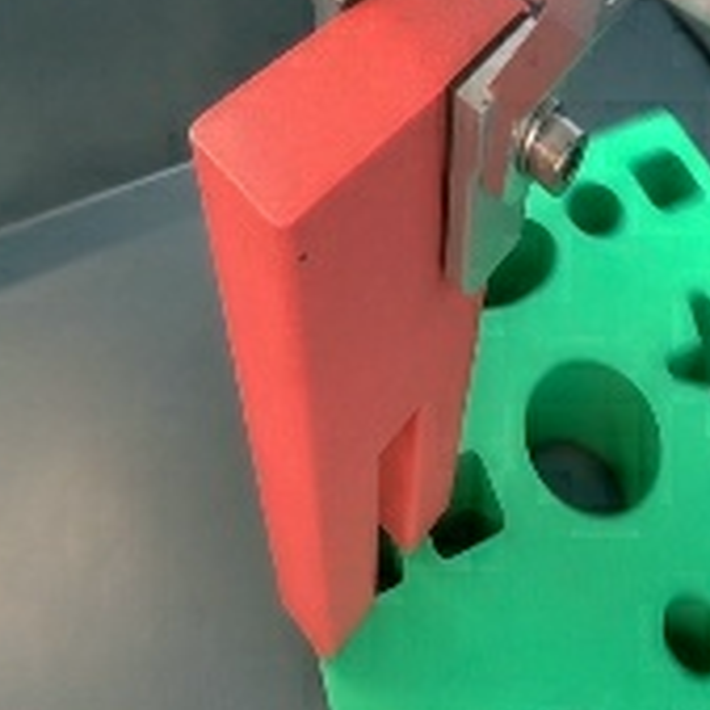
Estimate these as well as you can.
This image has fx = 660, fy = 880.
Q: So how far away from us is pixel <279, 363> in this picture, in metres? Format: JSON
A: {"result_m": 0.124}
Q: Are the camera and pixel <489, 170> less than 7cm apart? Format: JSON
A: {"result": false}
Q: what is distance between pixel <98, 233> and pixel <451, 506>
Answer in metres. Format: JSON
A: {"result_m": 0.238}
